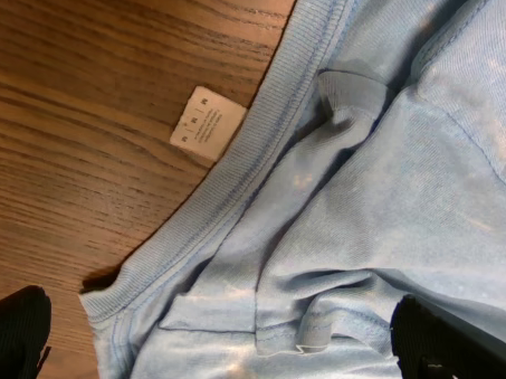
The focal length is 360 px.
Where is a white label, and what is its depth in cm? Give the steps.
Position in the image: (213, 115)
Opposite edges: (194, 152), (222, 96)
Size in pixels = sqrt((222 - 194)**2 + (152 - 96)**2) = 63 px
True size ~ 2.6 cm
Depth = focal length * true size / size in pixels = 360 * 2.6 / 63 = 14.9 cm
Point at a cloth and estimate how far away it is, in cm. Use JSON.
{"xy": [390, 189], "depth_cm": 14.5}
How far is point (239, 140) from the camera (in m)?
0.151
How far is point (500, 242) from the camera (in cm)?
15.6
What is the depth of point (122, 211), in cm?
16.8
